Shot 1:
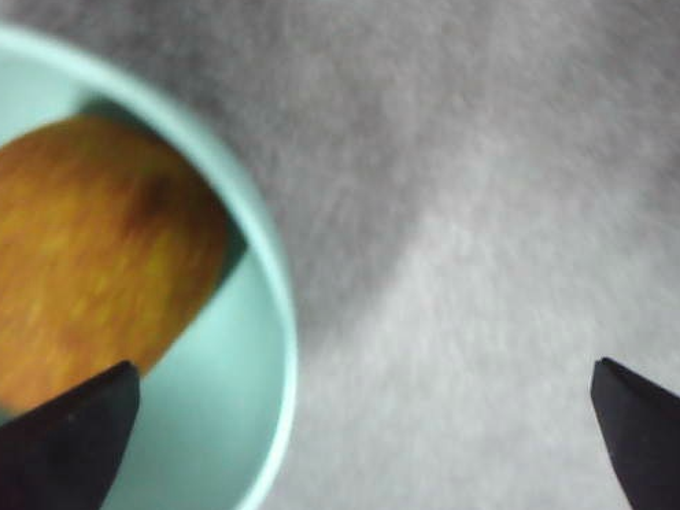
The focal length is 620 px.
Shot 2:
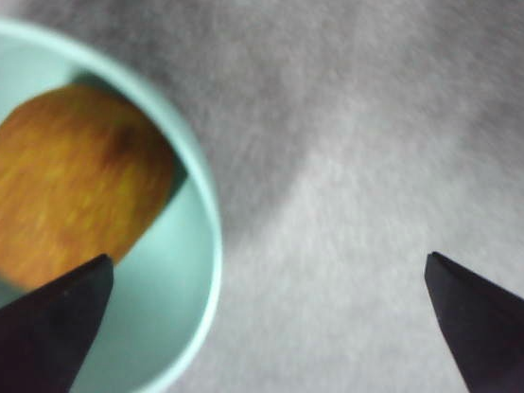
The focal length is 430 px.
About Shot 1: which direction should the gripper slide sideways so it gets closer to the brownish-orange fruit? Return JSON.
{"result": "left"}
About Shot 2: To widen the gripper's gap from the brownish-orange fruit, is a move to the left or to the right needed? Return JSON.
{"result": "right"}
